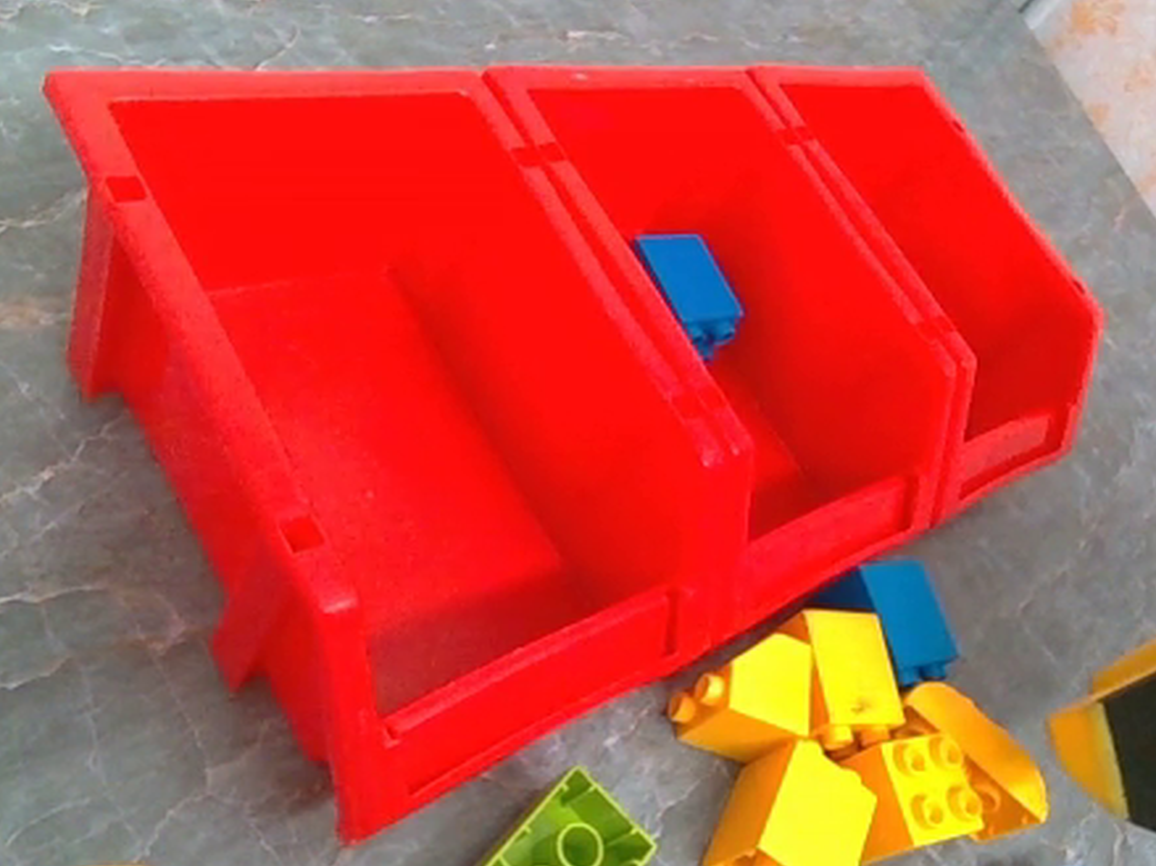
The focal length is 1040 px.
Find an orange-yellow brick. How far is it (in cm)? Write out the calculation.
Pixel: (925, 798)
Edges: (896, 741), (925, 842)
Size in pixels = sqrt((925 - 896)**2 + (842 - 741)**2) = 105 px
Real size ~ 3.1 cm
Distance = focal length * real size / size in pixels = 1040 * 3.1 / 105 = 30.7 cm
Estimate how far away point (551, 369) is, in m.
0.306
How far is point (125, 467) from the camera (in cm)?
27.6
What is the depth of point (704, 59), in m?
0.526
